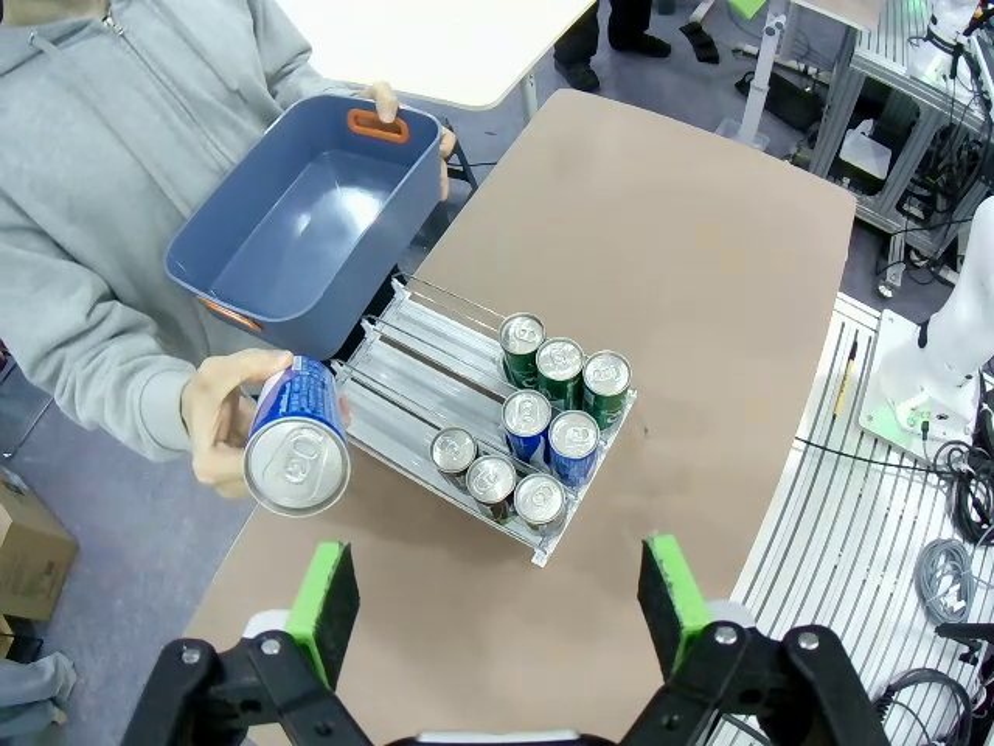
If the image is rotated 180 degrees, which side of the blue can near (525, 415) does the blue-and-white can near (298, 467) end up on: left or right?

right

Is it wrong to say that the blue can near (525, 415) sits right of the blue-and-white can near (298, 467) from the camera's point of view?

no

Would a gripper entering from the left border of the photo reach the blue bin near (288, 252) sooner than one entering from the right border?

yes

